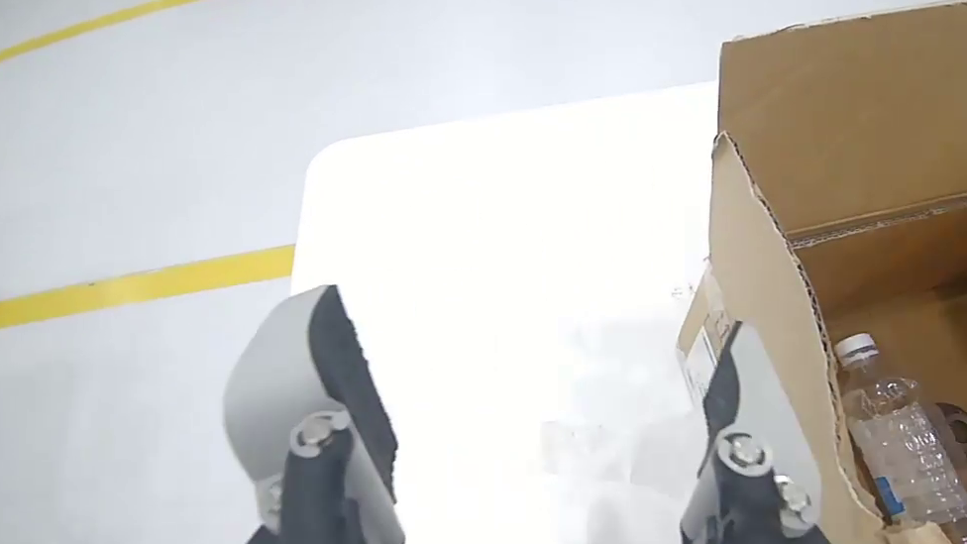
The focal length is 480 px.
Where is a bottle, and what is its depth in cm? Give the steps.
Pixel: (895, 435)
Endpoints: (869, 469), (940, 436)
Size in the image = sqrt((940 - 869)**2 + (469 - 436)**2) = 78 px
Physical size ~ 5.8 cm
Depth = focal length * physical size / size in the image = 480 * 5.8 / 78 = 35.7 cm
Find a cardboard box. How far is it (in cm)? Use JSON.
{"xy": [916, 176], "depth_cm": 28.5}
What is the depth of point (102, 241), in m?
1.380
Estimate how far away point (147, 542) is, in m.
1.011
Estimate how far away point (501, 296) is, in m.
0.484
